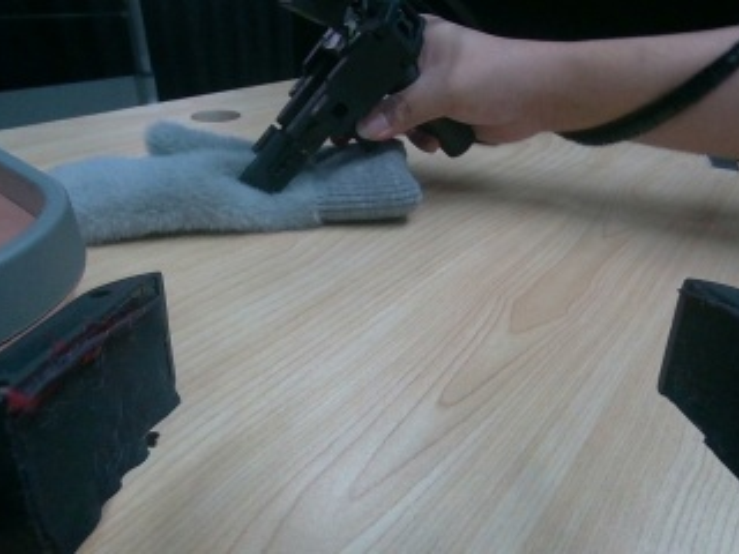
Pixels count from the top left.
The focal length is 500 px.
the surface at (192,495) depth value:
6.0 in
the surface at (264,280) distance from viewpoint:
10.1 in
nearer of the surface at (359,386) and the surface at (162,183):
the surface at (359,386)
